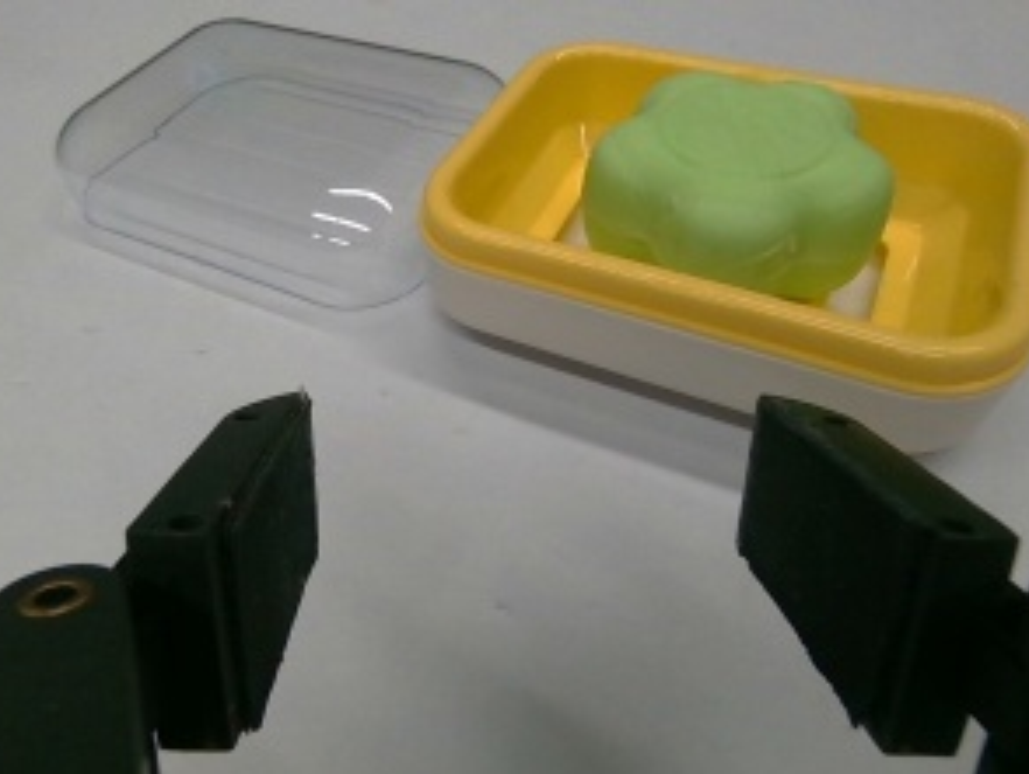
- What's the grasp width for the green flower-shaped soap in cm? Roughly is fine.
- 6 cm
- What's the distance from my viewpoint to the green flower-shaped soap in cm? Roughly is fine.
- 15 cm
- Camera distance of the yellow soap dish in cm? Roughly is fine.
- 17 cm
